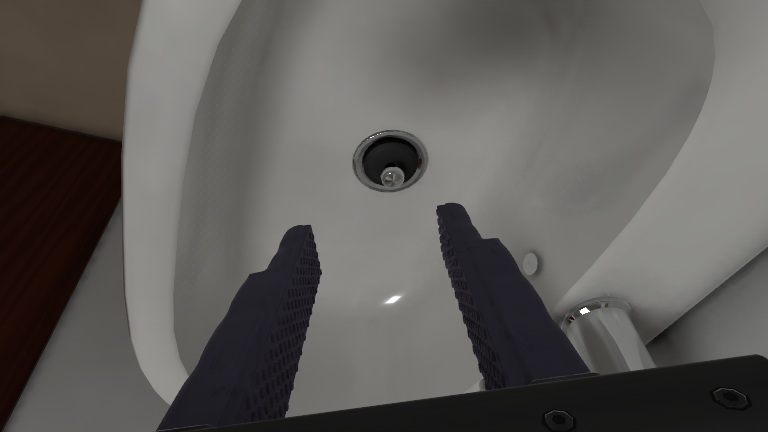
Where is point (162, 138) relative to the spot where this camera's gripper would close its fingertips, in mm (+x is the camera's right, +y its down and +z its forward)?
(-103, -47, 18)

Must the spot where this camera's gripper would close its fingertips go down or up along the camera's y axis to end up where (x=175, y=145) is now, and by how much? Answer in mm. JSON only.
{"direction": "up", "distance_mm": 45}

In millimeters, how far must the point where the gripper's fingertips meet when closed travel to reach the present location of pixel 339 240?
272

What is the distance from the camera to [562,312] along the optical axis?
35.2 centimetres

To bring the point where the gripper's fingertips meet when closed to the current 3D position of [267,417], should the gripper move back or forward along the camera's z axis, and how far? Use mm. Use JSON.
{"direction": "back", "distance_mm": 94}

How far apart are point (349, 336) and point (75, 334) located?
0.60 meters

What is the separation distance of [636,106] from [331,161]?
23.5 centimetres

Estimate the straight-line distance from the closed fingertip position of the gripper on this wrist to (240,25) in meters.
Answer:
0.14

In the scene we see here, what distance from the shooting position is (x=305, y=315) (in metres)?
0.17

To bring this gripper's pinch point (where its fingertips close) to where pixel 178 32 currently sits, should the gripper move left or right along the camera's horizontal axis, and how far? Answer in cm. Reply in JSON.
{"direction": "left", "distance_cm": 8.1}

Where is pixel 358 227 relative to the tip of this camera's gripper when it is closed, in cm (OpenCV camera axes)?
(-2.2, 0.1, 26.0)

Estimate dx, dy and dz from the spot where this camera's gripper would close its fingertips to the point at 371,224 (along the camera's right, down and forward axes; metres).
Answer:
(-0.010, -0.002, 0.259)

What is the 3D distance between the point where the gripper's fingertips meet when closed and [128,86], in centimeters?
13.0

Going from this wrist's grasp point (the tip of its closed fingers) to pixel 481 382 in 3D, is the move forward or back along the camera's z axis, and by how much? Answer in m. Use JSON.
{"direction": "forward", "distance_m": 0.071}

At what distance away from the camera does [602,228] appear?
317mm

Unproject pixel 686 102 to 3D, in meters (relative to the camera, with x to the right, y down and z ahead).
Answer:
(0.161, -0.060, 0.252)

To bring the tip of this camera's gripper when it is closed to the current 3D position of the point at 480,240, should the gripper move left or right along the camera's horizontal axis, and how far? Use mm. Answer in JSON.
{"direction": "right", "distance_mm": 35}

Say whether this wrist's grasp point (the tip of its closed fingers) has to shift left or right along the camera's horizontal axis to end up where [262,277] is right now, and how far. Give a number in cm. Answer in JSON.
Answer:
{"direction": "left", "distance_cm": 3.8}

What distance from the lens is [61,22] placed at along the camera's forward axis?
3.495 ft

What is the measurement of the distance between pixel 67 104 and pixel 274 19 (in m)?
1.16
